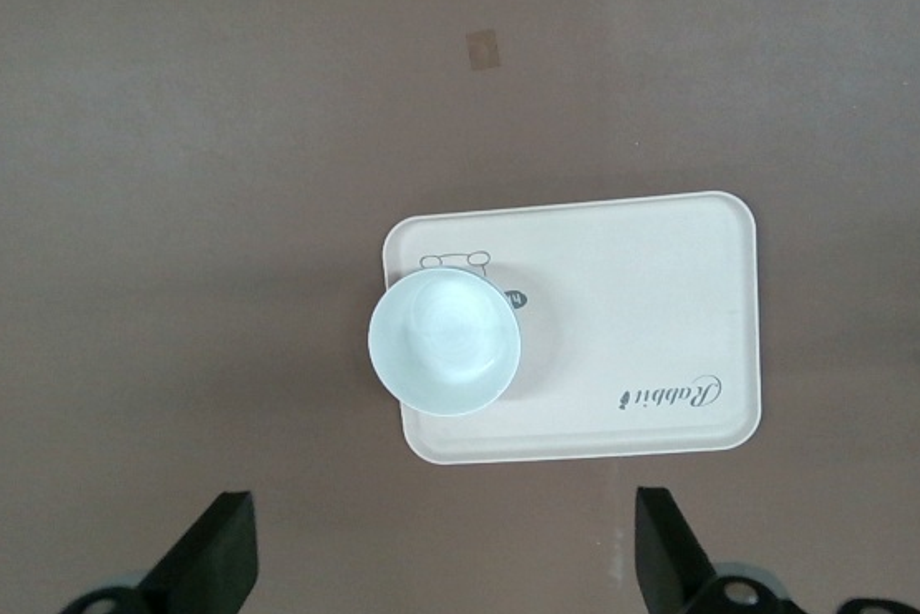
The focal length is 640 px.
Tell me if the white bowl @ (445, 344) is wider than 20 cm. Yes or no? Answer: No.
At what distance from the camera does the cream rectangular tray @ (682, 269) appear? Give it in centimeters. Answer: 53.2 cm.
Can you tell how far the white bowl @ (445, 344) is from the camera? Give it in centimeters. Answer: 54.4 cm.
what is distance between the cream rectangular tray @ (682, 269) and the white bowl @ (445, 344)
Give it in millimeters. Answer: 207 mm.
